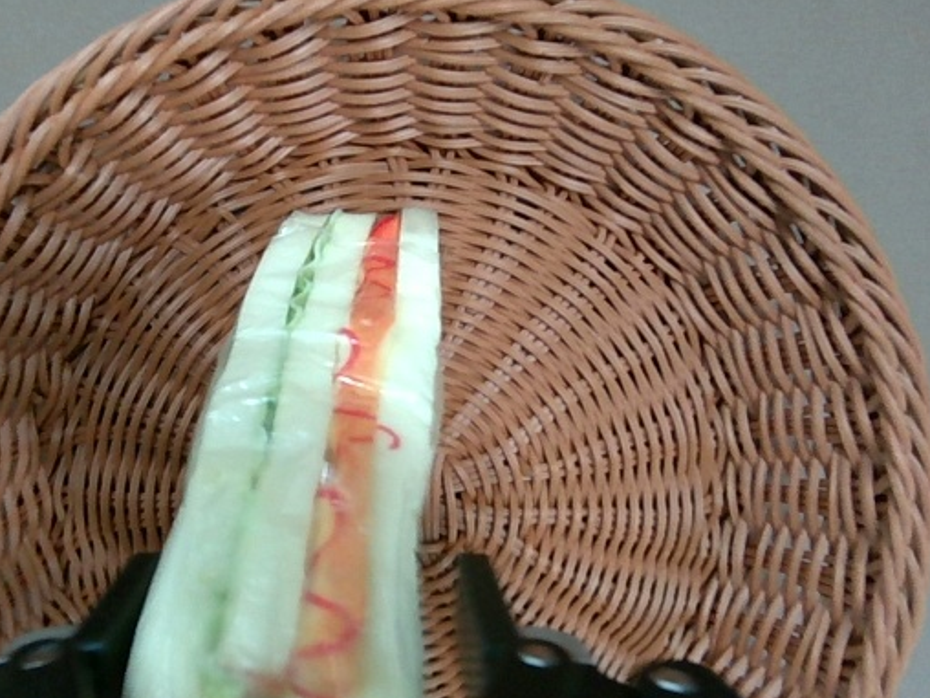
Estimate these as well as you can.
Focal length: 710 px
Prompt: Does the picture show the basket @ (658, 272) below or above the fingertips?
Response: Above.

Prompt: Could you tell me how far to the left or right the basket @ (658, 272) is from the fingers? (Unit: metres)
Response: Right by 0.106 metres.

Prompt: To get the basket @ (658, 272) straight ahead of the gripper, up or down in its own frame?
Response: Up.

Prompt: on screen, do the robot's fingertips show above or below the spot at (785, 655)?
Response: Above.

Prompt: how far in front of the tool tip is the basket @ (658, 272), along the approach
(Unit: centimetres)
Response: 7.7 centimetres.

